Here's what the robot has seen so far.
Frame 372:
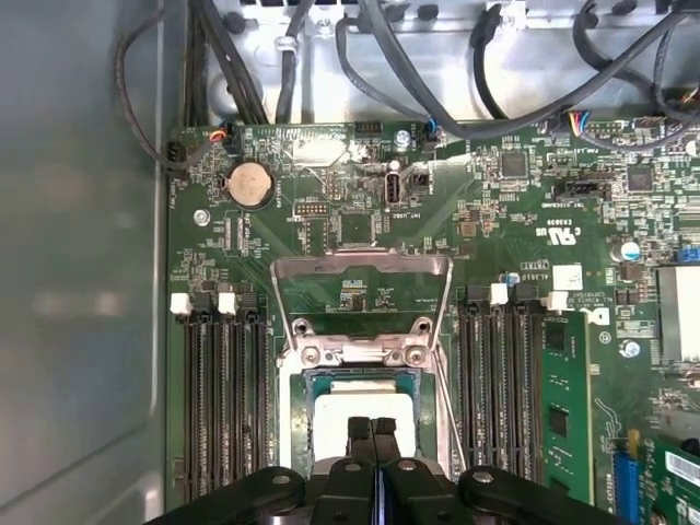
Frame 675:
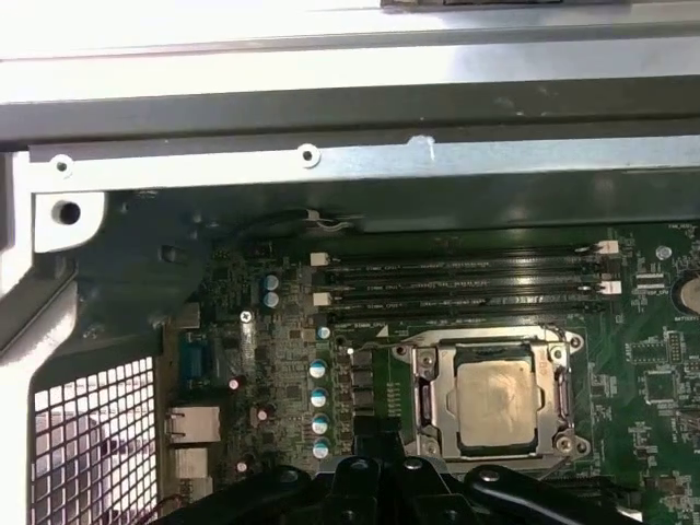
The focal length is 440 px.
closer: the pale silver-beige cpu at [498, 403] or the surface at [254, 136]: The surface at [254, 136].
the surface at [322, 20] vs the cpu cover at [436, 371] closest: The cpu cover at [436, 371].
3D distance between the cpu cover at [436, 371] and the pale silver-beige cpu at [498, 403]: 3.5 centimetres.
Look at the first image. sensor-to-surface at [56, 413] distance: 13.1 centimetres.
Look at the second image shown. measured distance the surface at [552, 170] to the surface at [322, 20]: 23.2 centimetres.
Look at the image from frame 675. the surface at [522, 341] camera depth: 22.8 centimetres.
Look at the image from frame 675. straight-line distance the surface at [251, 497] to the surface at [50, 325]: 6.2 centimetres.
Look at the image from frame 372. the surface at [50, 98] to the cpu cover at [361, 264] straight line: 12.8 centimetres.
